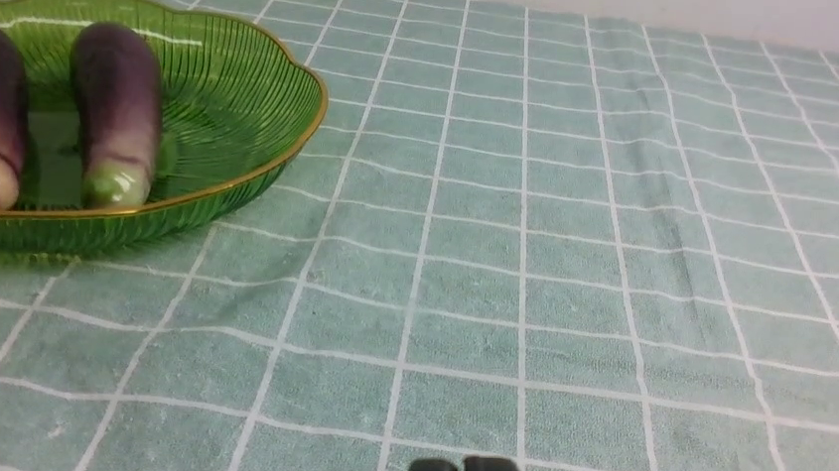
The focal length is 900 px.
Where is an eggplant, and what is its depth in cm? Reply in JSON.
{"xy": [116, 75], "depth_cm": 42.8}
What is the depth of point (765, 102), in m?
0.644
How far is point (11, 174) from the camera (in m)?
0.393
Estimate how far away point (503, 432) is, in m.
0.330
